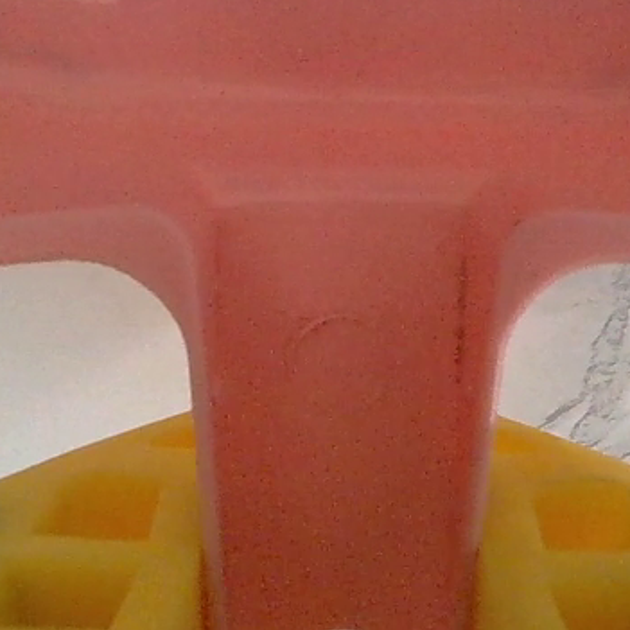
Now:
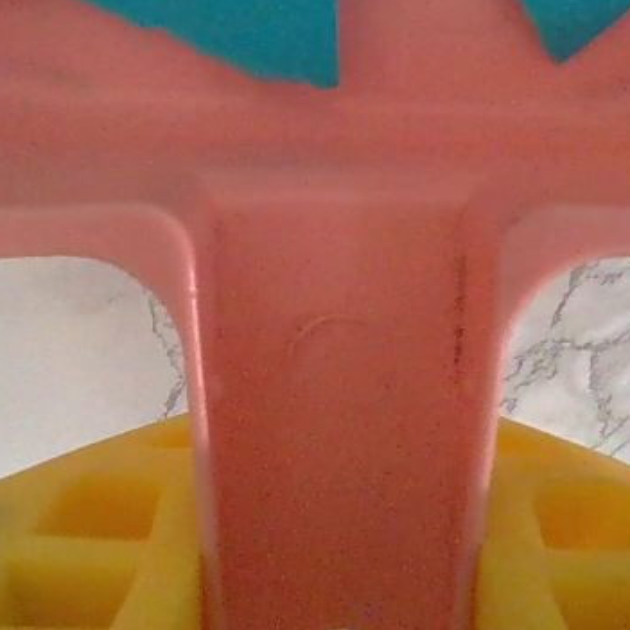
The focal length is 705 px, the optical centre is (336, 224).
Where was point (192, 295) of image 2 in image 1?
moved
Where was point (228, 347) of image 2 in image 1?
moved
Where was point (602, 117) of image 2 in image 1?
moved
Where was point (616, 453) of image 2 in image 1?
out of view
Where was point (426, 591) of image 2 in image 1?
on the gripper
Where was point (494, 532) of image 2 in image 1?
on the gripper
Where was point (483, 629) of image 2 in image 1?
on the gripper
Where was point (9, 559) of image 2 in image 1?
on the gripper
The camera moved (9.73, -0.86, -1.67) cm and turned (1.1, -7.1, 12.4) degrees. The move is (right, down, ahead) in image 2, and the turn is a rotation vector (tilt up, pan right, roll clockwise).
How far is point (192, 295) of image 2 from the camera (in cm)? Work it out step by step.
Match in image 1: it moved, so can't triangulate
Depth ≈ 5.7 cm
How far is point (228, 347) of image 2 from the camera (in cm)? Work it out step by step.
Match in image 1: it moved, so can't triangulate
Depth ≈ 6.0 cm
